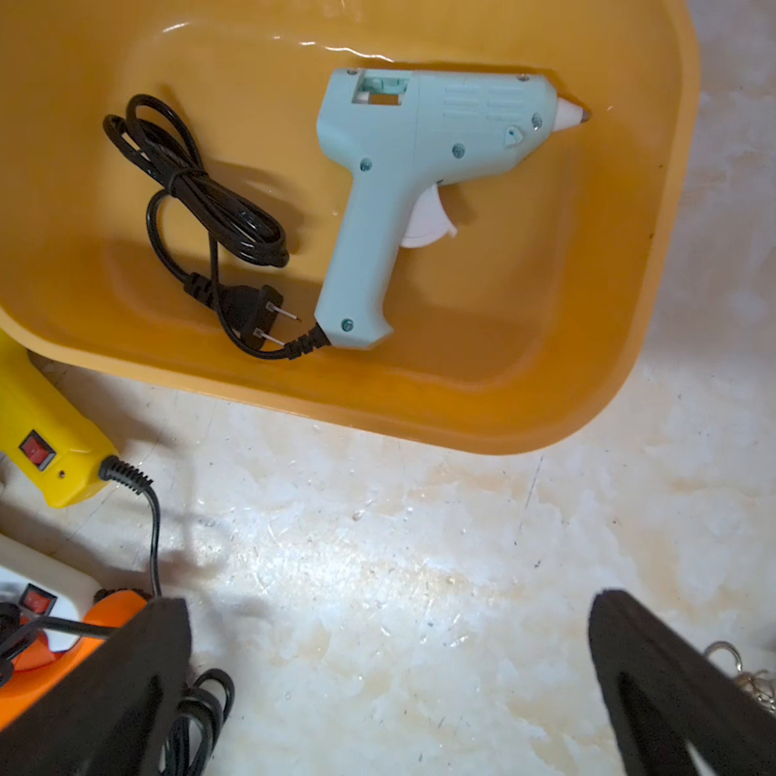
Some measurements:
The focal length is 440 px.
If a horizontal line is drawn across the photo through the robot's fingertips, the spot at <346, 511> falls above it.
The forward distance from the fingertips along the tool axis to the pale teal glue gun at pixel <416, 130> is 14.2 cm.
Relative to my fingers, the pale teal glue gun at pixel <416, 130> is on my right.
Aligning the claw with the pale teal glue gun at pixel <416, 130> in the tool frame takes 1.2 cm right and 9.4 cm up.
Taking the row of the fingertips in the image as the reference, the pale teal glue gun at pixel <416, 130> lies above it.
